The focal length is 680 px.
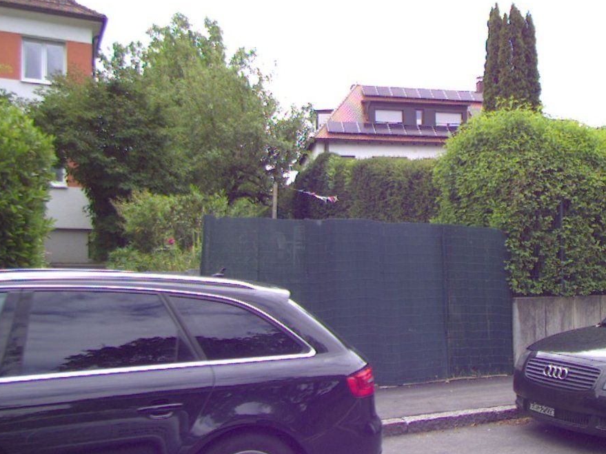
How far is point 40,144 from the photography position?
7.57 meters

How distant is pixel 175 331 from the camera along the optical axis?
3521 millimetres

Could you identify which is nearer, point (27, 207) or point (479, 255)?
point (27, 207)

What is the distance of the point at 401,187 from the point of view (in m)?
12.2

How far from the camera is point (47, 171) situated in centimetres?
808

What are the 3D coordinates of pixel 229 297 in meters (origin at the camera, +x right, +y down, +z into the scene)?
(-0.38, 0.36, 3.68)

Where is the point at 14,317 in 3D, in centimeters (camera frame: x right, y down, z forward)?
(-131, 41, 329)

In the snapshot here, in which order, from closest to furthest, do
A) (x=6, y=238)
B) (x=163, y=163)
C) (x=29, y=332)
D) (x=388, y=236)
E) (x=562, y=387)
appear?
(x=29, y=332) < (x=562, y=387) < (x=6, y=238) < (x=388, y=236) < (x=163, y=163)

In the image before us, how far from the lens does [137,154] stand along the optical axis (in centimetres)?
1655

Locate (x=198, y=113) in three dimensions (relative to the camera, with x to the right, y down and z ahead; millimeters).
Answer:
(-2717, -2880, 18664)

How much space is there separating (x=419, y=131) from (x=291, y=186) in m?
16.0

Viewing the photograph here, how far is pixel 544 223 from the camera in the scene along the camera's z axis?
927cm

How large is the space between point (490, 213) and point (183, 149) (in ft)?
41.1

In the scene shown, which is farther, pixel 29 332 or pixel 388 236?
pixel 388 236

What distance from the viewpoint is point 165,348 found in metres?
3.93

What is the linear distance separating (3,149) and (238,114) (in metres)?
11.5

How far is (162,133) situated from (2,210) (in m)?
9.36

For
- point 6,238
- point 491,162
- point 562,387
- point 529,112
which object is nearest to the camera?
point 562,387

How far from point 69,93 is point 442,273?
11051 mm

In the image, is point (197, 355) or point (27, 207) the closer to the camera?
point (197, 355)

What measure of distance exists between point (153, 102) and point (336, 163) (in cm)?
449

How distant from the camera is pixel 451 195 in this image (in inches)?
392

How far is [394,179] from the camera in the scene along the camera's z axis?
12.7 m
